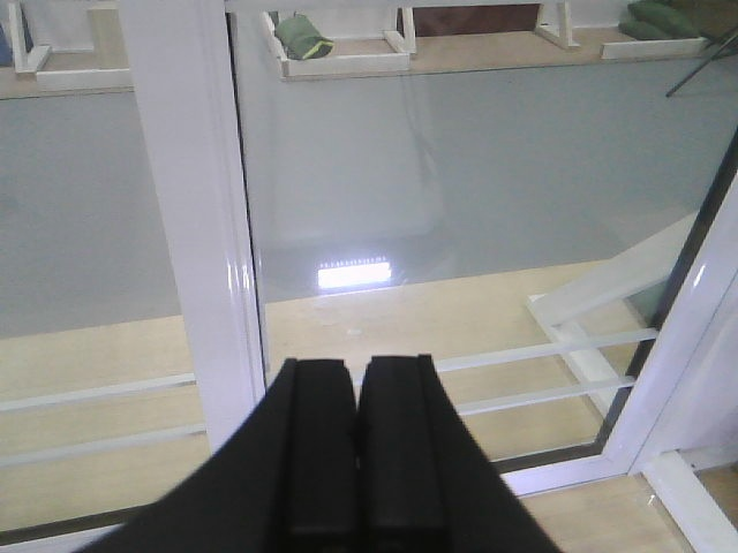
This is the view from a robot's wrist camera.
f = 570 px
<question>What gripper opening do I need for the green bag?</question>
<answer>44 mm</answer>
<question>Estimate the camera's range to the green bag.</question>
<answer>486 mm</answer>
